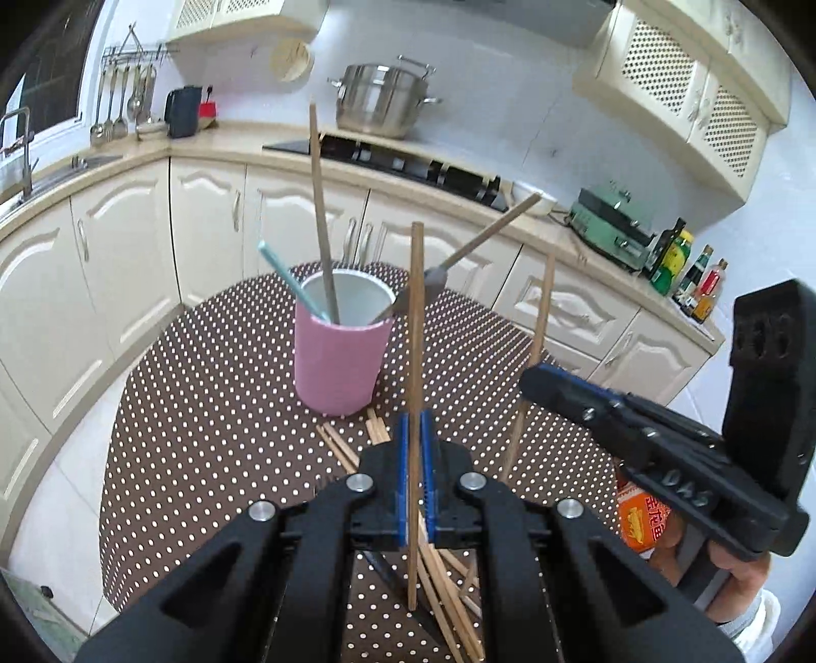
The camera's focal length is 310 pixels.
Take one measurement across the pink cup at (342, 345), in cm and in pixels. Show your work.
Physical size ≈ 13.4 cm
Edges: (339, 416), (346, 269)
Size in pixels = sqrt((346 - 339)^2 + (416 - 269)^2) = 147 px
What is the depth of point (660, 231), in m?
1.010
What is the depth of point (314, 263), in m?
0.469
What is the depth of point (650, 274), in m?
0.852
